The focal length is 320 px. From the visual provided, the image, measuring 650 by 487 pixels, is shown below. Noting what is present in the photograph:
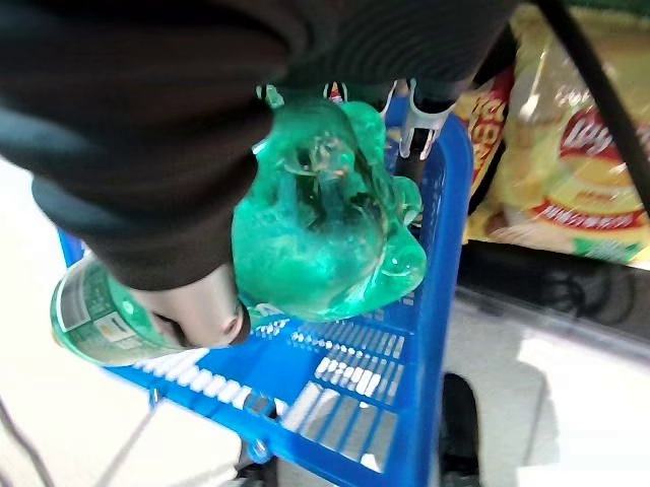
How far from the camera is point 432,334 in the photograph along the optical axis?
21.2cm

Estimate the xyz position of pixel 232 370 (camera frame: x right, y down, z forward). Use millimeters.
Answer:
(-75, 109, 312)

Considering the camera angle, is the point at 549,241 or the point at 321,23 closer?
the point at 321,23

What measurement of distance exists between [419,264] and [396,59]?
7.2 cm

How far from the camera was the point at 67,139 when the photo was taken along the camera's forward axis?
1.77 inches

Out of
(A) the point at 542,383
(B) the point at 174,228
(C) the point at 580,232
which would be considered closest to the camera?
(B) the point at 174,228

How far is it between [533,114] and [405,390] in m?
0.28

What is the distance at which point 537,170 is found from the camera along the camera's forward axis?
327 mm

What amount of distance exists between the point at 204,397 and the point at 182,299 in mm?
235

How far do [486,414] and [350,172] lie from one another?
568 mm

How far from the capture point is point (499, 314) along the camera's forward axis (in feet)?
1.76

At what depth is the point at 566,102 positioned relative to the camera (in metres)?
0.28

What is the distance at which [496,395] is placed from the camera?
519 millimetres

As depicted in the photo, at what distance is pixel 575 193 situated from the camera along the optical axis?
324 mm

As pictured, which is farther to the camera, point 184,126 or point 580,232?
point 580,232

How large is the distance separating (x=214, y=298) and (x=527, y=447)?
61.3cm

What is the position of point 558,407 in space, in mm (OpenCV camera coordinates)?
(380, 227, 490)

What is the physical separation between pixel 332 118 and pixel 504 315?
549 millimetres

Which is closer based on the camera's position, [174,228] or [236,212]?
[174,228]

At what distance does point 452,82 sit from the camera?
0.312 feet

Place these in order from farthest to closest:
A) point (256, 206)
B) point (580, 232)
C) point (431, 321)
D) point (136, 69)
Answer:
point (580, 232), point (431, 321), point (256, 206), point (136, 69)

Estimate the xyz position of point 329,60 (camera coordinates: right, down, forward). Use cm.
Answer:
(0.5, -4.7, 7.6)

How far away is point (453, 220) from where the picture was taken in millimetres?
198
